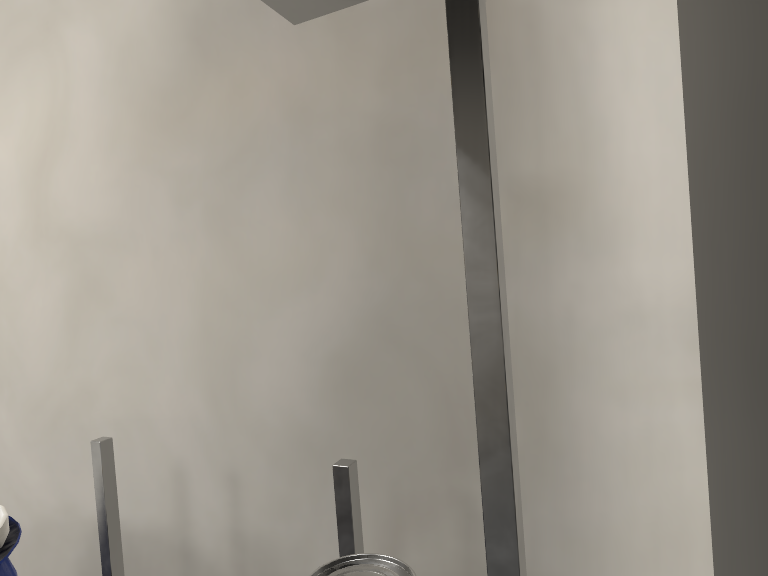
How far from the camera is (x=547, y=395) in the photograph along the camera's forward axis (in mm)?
750

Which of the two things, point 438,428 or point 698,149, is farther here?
point 438,428

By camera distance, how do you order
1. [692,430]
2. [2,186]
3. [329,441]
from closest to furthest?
[692,430]
[329,441]
[2,186]

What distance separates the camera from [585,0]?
702 mm

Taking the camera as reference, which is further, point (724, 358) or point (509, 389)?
point (509, 389)

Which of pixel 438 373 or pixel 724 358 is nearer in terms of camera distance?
pixel 724 358

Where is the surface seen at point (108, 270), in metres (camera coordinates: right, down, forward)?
(-0.627, -0.040, 1.135)

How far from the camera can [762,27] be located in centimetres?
18.8

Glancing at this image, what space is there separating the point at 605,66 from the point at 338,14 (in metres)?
0.453

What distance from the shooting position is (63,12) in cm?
115.5

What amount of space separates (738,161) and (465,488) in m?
0.694

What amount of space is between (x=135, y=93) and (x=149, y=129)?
0.089 meters

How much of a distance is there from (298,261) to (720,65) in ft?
2.448

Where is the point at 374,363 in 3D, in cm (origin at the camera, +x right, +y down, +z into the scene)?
(-1.7, 13.1, 86.7)

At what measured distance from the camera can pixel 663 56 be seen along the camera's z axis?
66.6cm

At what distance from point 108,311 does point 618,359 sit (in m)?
1.058

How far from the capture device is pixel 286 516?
0.962m

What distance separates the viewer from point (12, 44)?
4.063 ft

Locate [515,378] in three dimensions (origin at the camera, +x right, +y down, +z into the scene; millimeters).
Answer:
(202, 139, 768)

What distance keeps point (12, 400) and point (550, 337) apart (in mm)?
1370

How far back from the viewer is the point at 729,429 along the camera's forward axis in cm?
29.3

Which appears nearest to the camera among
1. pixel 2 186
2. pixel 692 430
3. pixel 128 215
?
pixel 692 430

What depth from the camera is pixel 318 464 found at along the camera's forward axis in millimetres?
925
